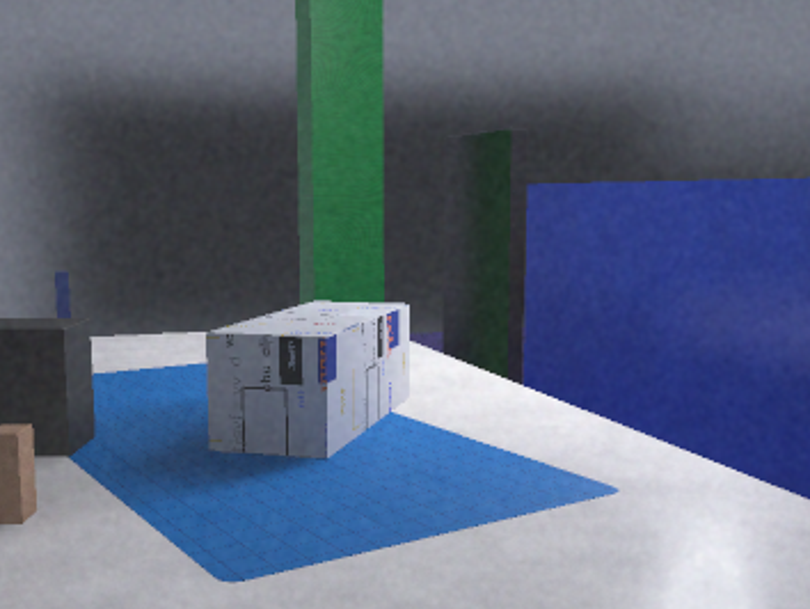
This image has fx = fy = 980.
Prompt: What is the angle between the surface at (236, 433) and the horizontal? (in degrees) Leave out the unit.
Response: 90

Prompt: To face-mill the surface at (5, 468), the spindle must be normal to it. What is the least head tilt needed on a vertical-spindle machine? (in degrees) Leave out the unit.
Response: 90

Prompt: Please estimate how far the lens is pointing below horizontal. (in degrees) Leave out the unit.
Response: 6

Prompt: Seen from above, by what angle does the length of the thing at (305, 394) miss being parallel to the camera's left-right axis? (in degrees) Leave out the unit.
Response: 74

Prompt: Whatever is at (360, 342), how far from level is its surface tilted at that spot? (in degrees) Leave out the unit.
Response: 90

